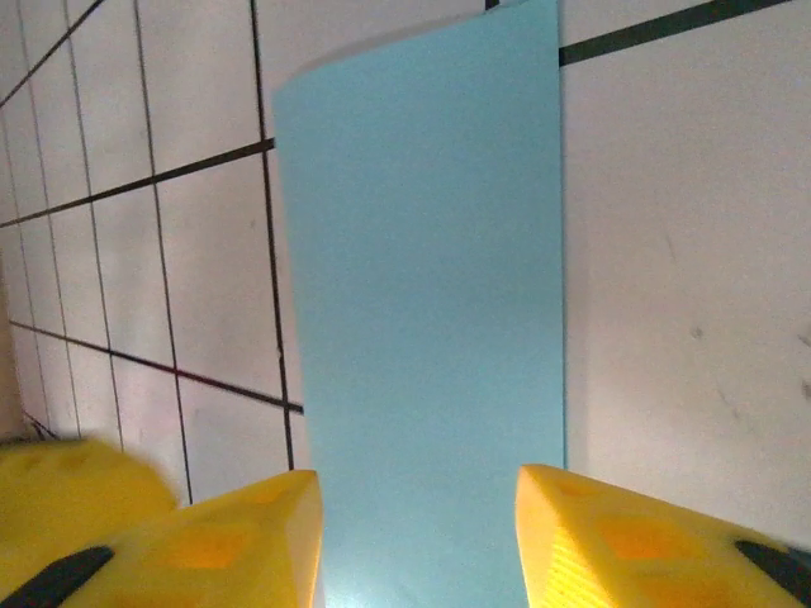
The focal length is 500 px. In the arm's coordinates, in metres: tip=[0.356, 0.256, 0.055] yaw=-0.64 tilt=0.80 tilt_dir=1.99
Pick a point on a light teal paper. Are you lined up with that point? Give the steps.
Light teal paper: at (418, 142)
Where the gripper would land if lowered straight down: (533, 430)
Offset right in the image ≈ -0.033 m
Offset up in the image ≈ 0.076 m
Image right, in the arm's axes = (cos(yaw), sin(yaw)) = (cos(-0.64), sin(-0.64)) = (0.802, -0.597)
Image up, in the arm's axes = (-sin(yaw), cos(yaw)) = (0.597, 0.802)
Move = offset right × image right + offset up × image up = -0.033 × (0.802, -0.597) + 0.076 × (0.597, 0.802) = (0.019, 0.081) m
Goal = tip + move = (0.356, 0.256) + (0.019, 0.081) = (0.375, 0.337) m
Distance to move = √(0.019² + 0.081²) = 0.083 m
Lined up (within 0.02 m)? 0.083 ≥ 0.02, so no
